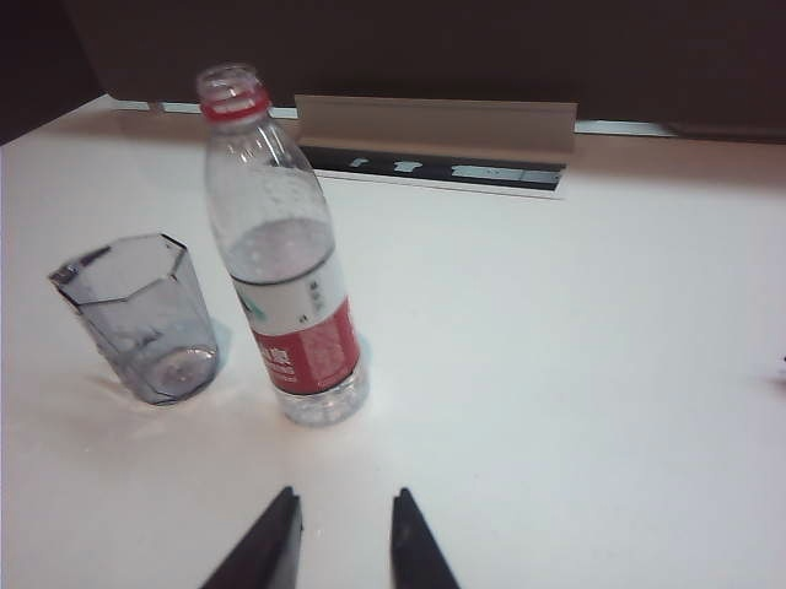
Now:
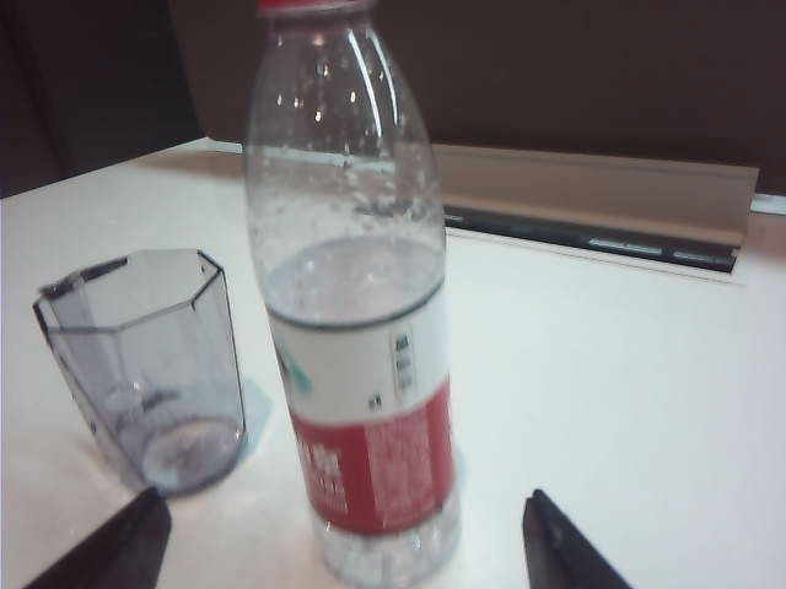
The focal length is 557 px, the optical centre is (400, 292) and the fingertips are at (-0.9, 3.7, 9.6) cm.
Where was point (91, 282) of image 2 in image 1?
[88, 267]
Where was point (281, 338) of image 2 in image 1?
[242, 291]
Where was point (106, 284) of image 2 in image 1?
[99, 266]
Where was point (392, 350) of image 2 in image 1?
[309, 290]
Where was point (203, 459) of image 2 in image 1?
[193, 373]
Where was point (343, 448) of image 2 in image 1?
[288, 347]
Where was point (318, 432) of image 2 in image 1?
[272, 340]
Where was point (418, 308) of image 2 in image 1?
[320, 265]
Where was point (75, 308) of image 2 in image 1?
[82, 286]
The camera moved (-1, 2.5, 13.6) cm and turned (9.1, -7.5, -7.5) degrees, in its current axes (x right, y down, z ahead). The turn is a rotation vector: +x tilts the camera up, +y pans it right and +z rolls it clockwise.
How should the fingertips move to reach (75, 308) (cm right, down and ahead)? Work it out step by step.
In image 1: (82, 286)
Lens distortion: small
Corrected for the turn = (82, 286) rotated by (-9.1, 7.5, 7.5) degrees = (169, 338)
Disparity in x = 169 - 75 = 94 px
Pixels from centre = 169 - 400 = -231 px
Depth = (focal length * move right - pixels from centre * move ahead) / disparity = (557 * (-1) - (-231) * 13.6) / 94 = (-557 - (-3141.6)) / 94 = 2584.6 / 94 = 27.5 cm
Right of the camera: about -15.9 cm
Down from the camera: about 0.8 cm
From the fingertips = (right, down, depth) - fingertips = (-15.9, 0.8, 27.5) - (-0.9, 3.7, 9.6) = (-15.0, -2.9, 17.9) cm
Between the fingers? no
